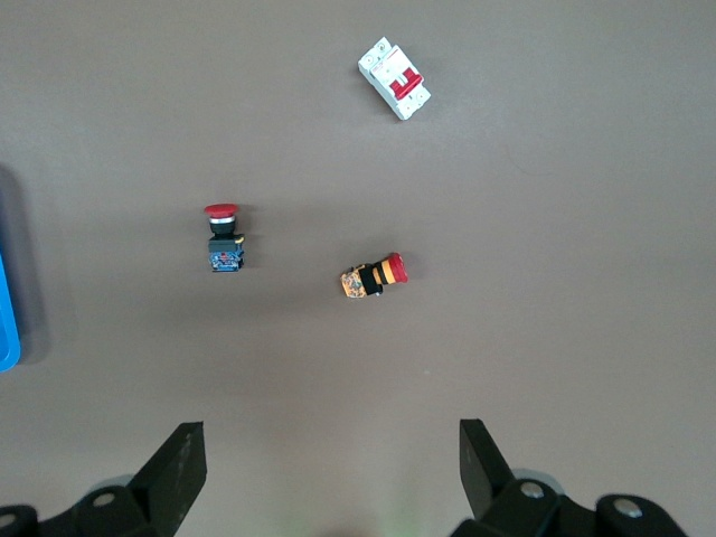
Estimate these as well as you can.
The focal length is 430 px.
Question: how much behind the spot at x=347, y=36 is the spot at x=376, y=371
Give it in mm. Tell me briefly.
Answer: 107 millimeters, approximately.

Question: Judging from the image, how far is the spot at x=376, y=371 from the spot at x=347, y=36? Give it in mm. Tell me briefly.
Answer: That's roughly 413 millimeters.

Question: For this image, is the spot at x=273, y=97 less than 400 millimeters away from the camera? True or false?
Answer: False.

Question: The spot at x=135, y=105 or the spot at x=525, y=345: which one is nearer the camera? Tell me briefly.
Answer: The spot at x=135, y=105, I think.

